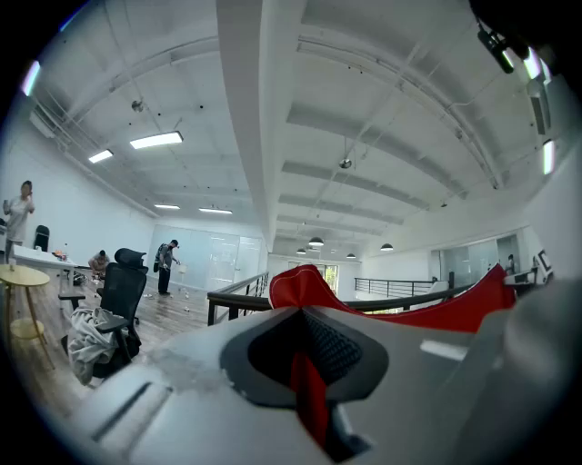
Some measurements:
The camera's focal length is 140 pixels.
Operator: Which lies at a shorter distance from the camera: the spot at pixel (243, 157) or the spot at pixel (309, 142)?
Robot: the spot at pixel (243, 157)
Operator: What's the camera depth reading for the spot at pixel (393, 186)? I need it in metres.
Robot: approx. 3.48 m
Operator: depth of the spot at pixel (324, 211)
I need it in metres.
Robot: approx. 5.12 m
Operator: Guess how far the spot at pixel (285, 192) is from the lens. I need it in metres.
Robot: approx. 4.55 m
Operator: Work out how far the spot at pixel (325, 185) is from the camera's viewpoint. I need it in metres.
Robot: approx. 3.92 m
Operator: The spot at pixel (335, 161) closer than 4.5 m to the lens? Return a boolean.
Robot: true
